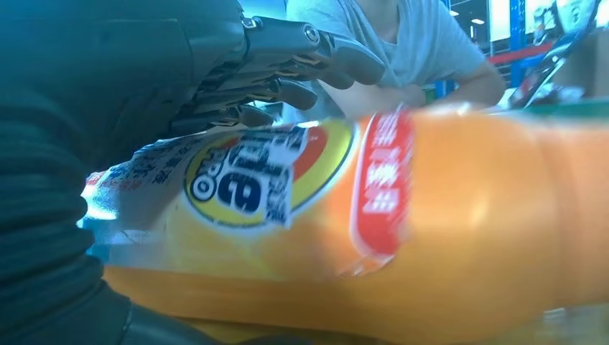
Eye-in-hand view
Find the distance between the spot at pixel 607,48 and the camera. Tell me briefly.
About 59 cm from the camera.
